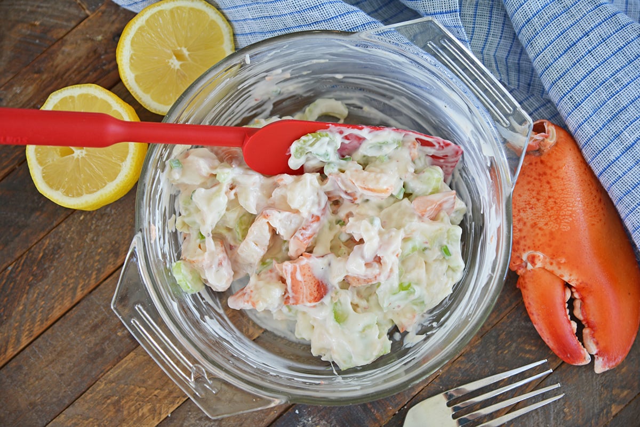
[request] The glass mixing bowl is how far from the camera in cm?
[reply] 43.5
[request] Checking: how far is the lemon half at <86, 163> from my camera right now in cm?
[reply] 43.8
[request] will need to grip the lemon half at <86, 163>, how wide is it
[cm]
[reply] 6.1
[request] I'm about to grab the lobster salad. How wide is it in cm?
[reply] 13.3
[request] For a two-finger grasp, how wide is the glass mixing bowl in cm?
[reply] 18.5
